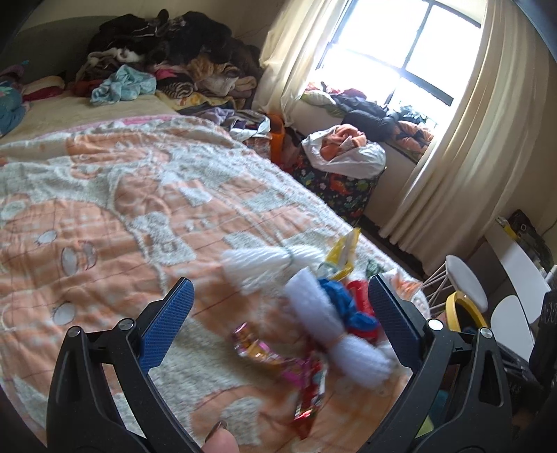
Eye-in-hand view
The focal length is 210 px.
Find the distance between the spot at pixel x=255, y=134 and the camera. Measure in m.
Looks like 1.24 meters.
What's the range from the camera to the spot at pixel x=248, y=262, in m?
0.21 meters or so.
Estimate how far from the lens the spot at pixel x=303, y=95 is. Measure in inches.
That's 59 inches.
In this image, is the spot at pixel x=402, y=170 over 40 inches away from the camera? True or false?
True.
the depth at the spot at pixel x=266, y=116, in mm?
Approximately 1477 millimeters.
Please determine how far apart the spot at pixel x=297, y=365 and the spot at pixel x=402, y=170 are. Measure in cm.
Roughly 144 centimeters.
